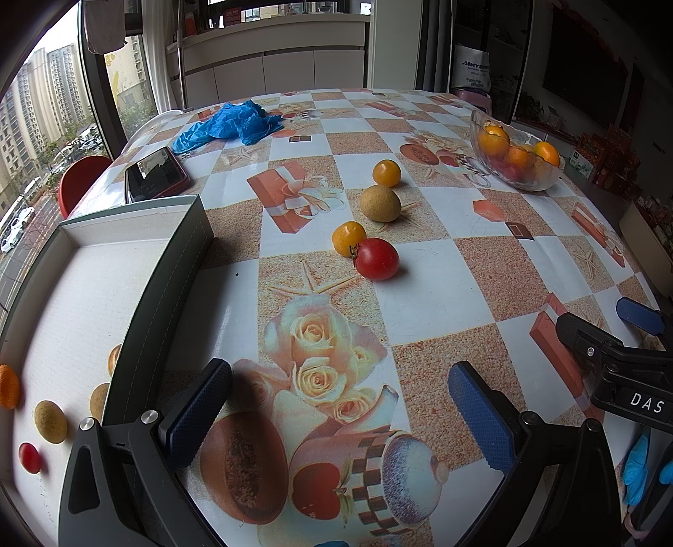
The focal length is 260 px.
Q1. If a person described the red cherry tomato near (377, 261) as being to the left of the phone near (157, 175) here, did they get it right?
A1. No

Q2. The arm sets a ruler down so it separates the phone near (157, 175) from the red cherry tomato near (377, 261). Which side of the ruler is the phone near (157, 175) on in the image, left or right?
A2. Left

